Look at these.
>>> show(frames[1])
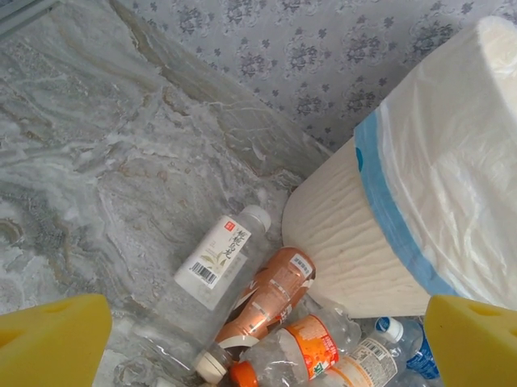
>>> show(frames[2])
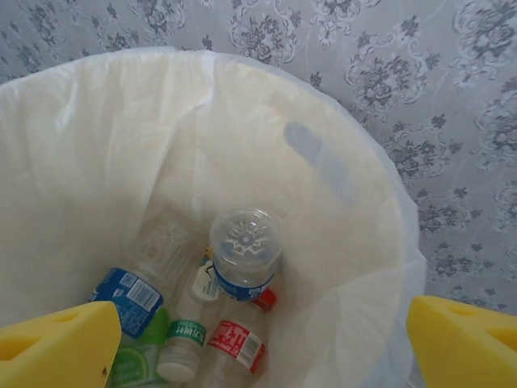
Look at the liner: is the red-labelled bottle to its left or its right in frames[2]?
right
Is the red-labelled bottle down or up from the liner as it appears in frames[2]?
down
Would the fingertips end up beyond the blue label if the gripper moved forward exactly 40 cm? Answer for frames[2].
yes
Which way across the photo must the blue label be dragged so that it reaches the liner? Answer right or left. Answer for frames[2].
left
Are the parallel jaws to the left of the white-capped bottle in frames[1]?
no
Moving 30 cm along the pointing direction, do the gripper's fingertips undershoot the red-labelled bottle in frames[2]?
no
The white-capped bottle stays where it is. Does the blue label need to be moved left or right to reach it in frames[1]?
left
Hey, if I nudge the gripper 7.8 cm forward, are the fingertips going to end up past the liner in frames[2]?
no
